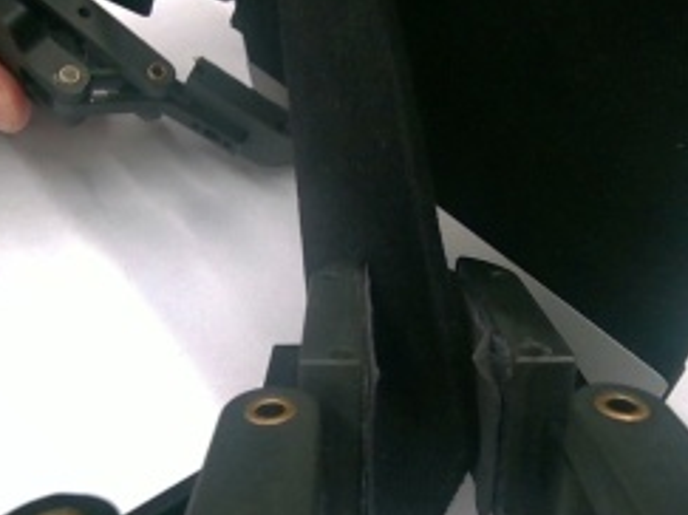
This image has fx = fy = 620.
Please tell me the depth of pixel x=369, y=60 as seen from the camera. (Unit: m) 0.087 m
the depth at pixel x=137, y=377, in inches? 6.4 in
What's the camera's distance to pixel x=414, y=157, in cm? 8.6 cm
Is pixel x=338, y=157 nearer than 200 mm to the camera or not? yes
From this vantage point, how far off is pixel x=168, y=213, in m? 0.200 m
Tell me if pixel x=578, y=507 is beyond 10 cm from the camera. no
